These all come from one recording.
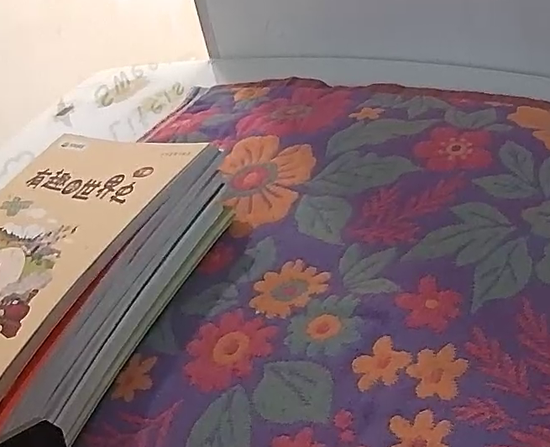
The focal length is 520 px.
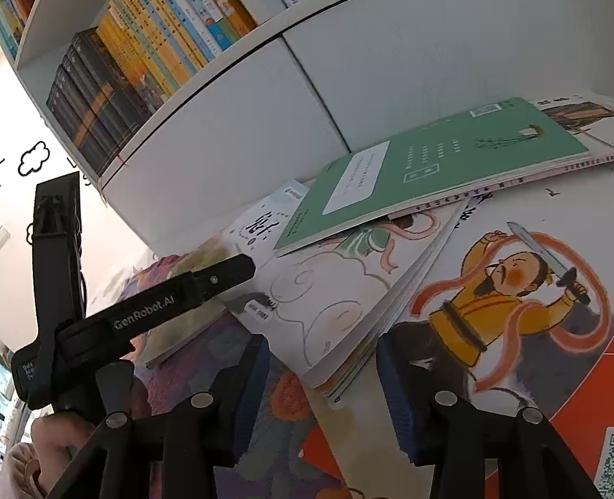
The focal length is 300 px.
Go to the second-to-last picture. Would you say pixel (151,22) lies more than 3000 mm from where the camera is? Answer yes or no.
No
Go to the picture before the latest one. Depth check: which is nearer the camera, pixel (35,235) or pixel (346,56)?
Pixel (35,235)
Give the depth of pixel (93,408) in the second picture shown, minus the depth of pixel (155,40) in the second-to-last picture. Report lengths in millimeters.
-1860 mm
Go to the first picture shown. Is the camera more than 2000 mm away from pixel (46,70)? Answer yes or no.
No
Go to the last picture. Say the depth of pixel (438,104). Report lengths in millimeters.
251 mm
